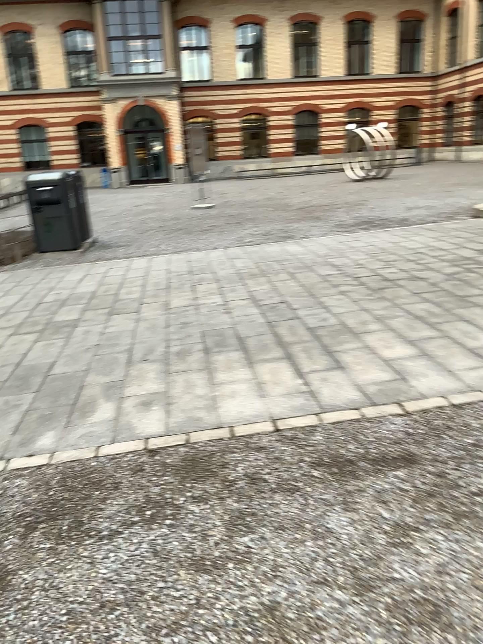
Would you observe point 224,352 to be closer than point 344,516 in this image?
No

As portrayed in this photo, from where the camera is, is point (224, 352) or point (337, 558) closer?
point (337, 558)

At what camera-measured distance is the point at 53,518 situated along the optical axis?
7.73 ft

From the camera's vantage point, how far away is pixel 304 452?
8.82 feet

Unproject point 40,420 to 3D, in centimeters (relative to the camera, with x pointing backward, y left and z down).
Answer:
(-327, 123, 64)

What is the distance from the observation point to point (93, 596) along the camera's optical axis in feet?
6.24

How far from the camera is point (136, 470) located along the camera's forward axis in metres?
2.66

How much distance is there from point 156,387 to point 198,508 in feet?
4.49

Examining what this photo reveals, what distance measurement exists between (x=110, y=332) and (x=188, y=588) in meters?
3.18

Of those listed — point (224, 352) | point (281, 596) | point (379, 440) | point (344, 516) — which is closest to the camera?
point (281, 596)

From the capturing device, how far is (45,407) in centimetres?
344

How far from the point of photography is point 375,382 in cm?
336

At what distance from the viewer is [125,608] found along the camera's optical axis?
6.00 feet

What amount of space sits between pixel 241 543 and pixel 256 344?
2.20 m

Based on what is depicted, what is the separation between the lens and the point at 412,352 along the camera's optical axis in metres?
3.76

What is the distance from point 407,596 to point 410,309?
125 inches

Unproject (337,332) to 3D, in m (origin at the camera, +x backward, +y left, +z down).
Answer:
(-4.29, -0.78, 0.14)

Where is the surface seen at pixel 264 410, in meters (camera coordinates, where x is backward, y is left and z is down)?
(-3.14, -0.14, 0.56)

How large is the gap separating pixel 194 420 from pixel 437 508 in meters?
1.43

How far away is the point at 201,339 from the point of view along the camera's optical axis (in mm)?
4406

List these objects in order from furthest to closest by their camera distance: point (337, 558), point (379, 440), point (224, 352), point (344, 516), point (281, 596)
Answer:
1. point (224, 352)
2. point (379, 440)
3. point (344, 516)
4. point (337, 558)
5. point (281, 596)

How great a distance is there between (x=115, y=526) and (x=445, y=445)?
160 centimetres
